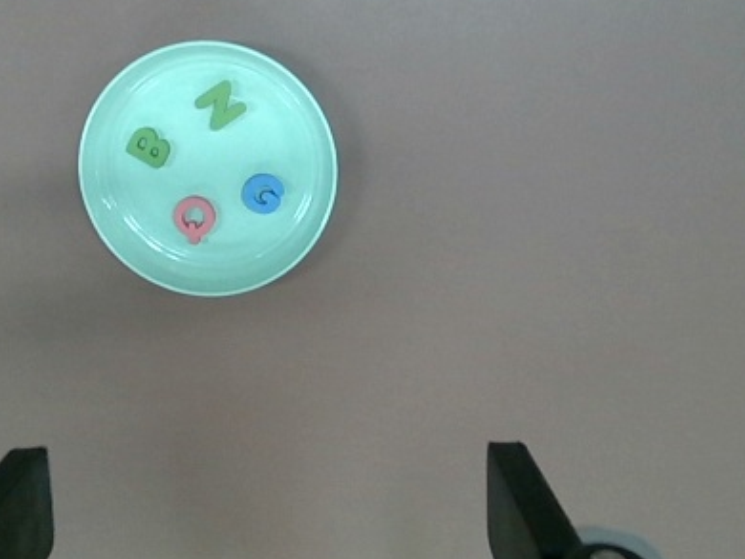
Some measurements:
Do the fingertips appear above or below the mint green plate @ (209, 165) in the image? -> The fingertips appear below the mint green plate @ (209, 165) in the image.
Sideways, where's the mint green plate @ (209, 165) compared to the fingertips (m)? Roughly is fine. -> Around 0.07 m to the left.
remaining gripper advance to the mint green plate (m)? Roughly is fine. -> 0.43 m.
